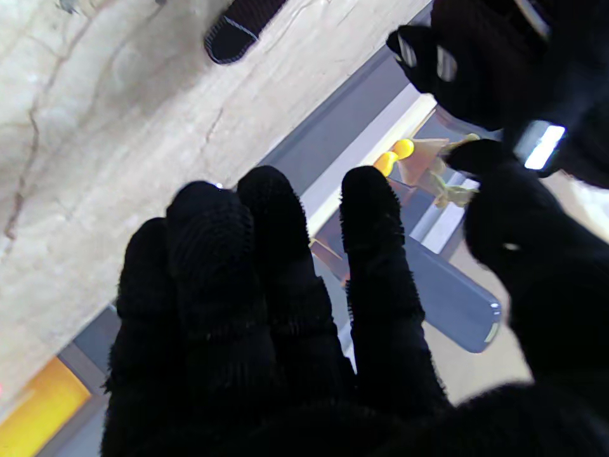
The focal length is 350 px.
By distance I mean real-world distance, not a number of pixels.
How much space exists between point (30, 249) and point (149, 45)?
0.553 ft

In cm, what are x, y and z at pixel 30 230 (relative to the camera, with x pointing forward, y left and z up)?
(24.0, 18.9, -0.1)

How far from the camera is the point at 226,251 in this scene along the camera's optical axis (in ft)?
0.27

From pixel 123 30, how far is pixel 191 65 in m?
0.07

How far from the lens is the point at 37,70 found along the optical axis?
0.17 m

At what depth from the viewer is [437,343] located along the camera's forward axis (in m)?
0.42

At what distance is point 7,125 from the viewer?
0.18 m

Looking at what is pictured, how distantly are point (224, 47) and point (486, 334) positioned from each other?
0.43 metres

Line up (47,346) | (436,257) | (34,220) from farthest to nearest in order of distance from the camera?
(436,257), (47,346), (34,220)

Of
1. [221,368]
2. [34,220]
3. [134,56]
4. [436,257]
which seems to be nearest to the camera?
[221,368]

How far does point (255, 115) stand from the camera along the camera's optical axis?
0.41 meters

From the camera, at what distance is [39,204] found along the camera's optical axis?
0.23m

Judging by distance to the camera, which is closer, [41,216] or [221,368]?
[221,368]

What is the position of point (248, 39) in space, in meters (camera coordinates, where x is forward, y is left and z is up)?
(0.286, 0.046, 0.157)

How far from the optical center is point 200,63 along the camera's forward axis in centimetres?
27.0

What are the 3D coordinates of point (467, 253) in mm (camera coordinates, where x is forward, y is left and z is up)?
(473, -224, -34)

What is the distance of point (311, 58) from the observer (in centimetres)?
43.3

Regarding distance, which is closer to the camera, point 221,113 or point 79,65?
point 79,65

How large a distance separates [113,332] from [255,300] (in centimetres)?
40.4

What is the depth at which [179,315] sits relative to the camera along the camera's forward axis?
0.274 ft

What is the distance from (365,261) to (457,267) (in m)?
0.40

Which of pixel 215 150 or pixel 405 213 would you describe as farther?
pixel 405 213

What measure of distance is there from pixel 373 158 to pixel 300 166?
11.4 cm
